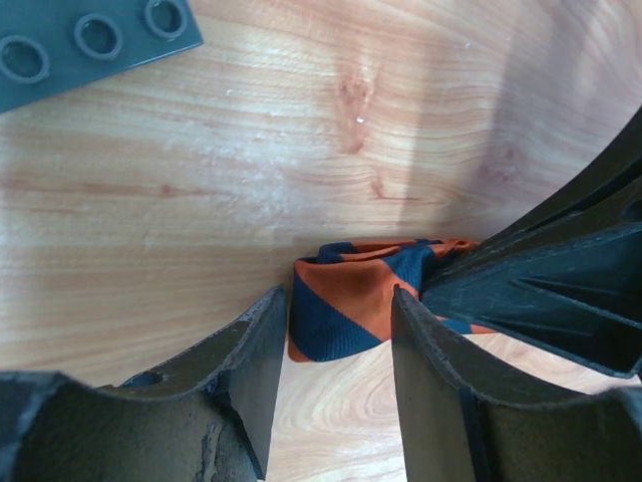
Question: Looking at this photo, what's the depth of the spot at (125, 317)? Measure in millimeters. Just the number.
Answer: 130

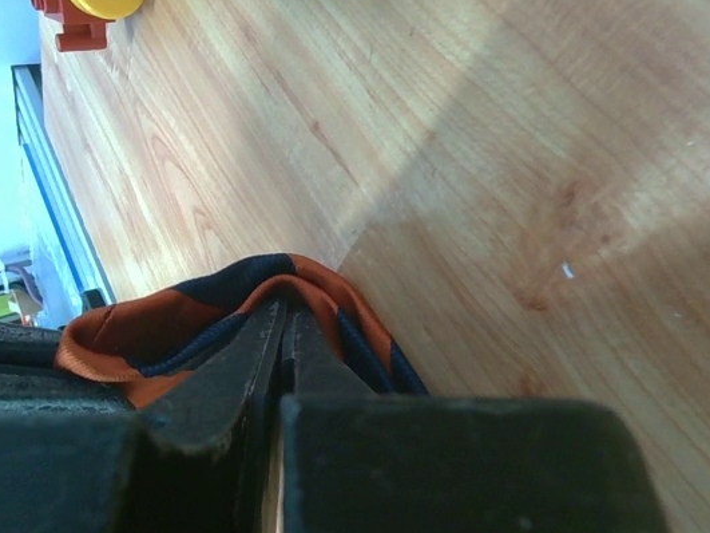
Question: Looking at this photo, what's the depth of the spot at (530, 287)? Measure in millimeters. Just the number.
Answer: 102

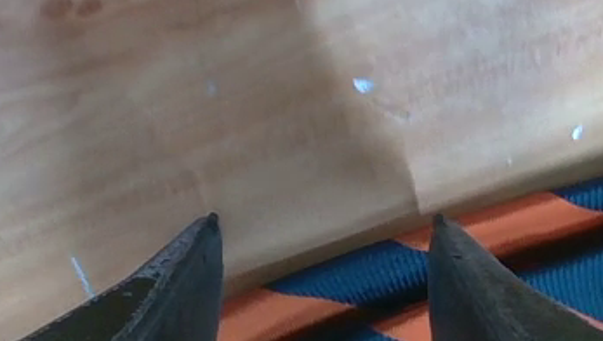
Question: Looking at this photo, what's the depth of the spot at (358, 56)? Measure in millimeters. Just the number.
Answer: 138

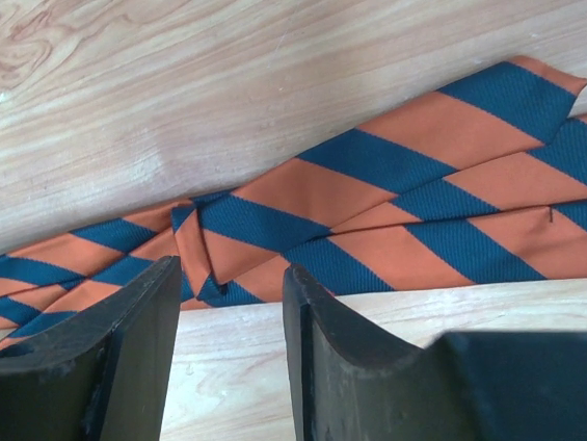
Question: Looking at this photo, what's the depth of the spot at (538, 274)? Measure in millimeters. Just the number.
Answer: 192

